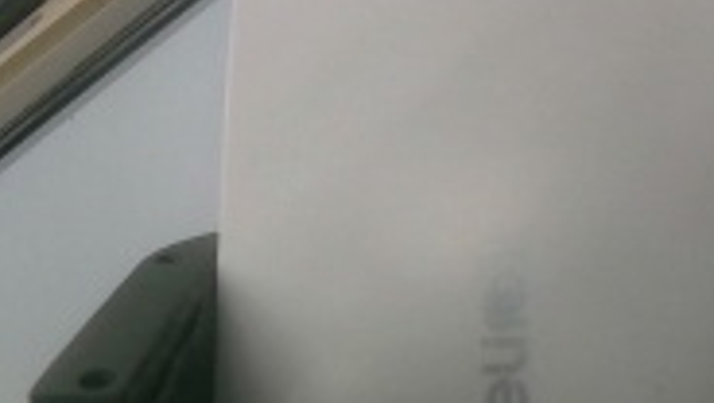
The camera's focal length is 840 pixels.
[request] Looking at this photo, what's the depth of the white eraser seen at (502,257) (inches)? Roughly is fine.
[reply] 3 inches.
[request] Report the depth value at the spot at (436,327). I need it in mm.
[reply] 87 millimeters.
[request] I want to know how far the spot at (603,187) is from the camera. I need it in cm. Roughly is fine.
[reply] 9 centimeters.
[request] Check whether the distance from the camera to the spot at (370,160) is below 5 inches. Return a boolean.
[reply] True
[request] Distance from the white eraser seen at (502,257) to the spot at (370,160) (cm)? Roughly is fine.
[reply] 2 centimeters.
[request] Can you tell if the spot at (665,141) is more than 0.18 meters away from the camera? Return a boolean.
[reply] False
